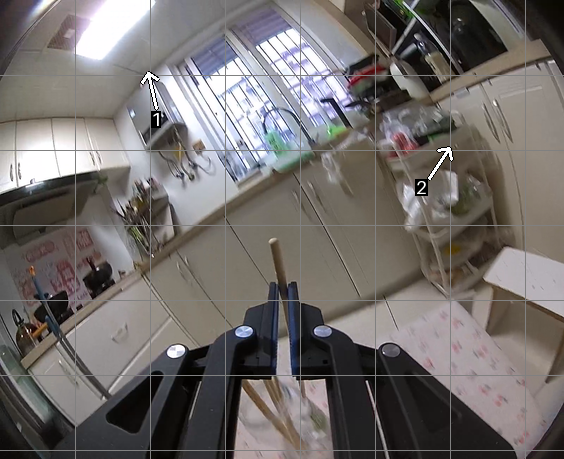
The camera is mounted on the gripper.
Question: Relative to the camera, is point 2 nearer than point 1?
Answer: Yes

